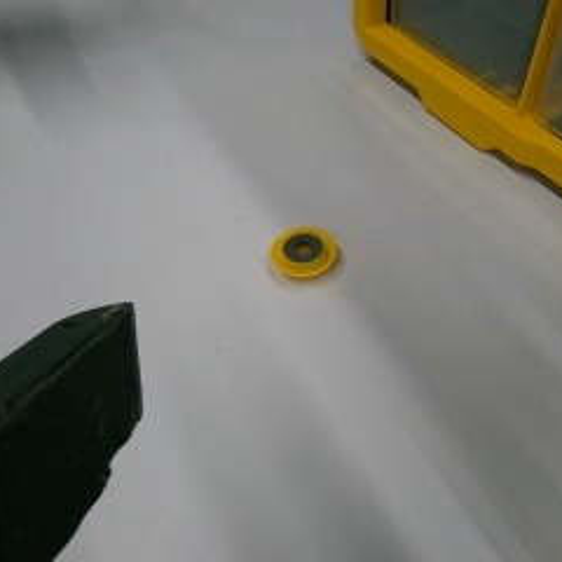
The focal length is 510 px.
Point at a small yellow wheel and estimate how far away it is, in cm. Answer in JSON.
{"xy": [305, 249], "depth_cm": 23.1}
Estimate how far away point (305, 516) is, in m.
0.164
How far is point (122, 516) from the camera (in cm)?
16.4
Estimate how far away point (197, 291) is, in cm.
22.1
